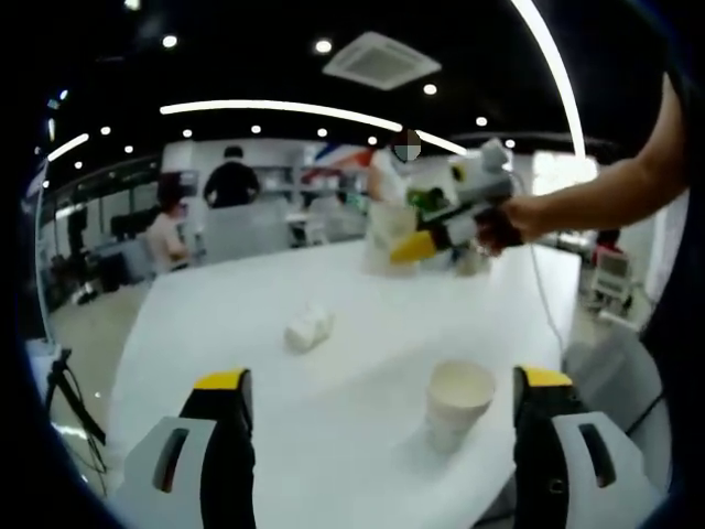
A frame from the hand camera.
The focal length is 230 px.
Q1. Of the spot at pixel (392, 438) and the spot at pixel (251, 257), which sits deeper in the scene?
A) the spot at pixel (392, 438)
B) the spot at pixel (251, 257)
A1. B

Q2. Of the spot at pixel (443, 152) and the spot at pixel (565, 257), which sits deeper in the scene?
A) the spot at pixel (443, 152)
B) the spot at pixel (565, 257)
A2. A

Q3. Not the pixel distance, the real one: how far is the spot at pixel (443, 152) from the spot at pixel (565, 257)?
A) 5.4 meters
B) 2.6 meters
C) 11.0 meters
D) 1.3 meters
A3. A

Q4. What's the z-distance of the spot at pixel (308, 190) from the camera?
A) 1.3 meters
B) 5.2 meters
C) 2.6 meters
D) 10.3 meters
A4. B

Q5. What depth would a depth sensor at the camera report for the spot at pixel (563, 175)?
A) 5.9 meters
B) 3.7 meters
A5. B

Q6. What's the spatial distance between the spot at pixel (392, 438) and the spot at pixel (308, 190)?
A) 1.3 meters
B) 2.6 meters
C) 0.6 meters
D) 5.6 meters
A6. D

Q7. Could you estimate how far the spot at pixel (296, 172) is from the camera?
A) 2.8 meters
B) 4.9 meters
C) 1.6 meters
A7. B

